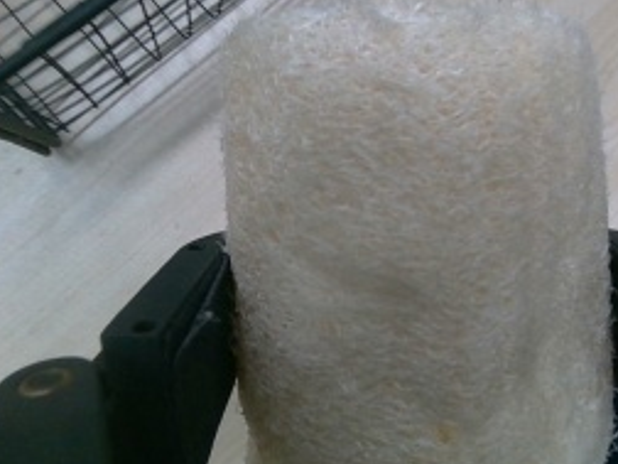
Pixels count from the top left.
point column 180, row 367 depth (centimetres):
6.9
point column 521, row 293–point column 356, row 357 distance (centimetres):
2.4
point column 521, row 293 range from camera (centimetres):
6.9
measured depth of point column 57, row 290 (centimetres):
19.8
